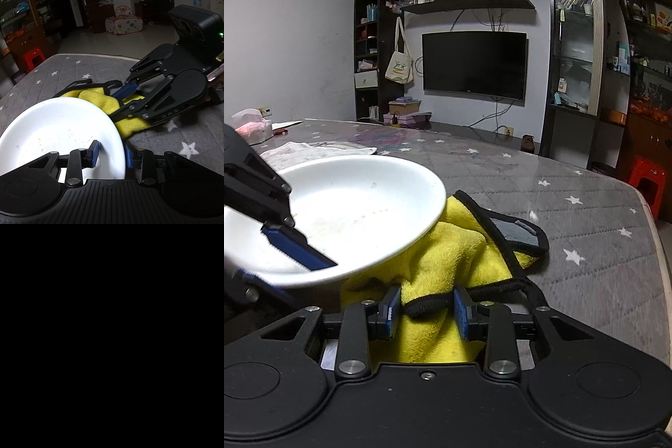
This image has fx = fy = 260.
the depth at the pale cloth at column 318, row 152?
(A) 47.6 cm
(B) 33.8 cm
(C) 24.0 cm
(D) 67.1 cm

A

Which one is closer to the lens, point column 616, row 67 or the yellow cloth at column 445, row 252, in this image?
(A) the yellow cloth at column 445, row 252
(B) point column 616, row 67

A

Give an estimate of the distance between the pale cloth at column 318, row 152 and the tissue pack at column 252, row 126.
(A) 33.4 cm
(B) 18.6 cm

A

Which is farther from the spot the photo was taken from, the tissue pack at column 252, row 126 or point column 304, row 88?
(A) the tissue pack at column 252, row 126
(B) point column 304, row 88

B

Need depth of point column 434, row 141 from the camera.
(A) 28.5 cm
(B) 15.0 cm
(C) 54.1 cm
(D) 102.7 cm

C

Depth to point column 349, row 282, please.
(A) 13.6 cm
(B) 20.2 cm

A

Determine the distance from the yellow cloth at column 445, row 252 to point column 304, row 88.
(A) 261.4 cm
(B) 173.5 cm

A

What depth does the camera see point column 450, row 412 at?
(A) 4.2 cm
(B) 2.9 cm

A

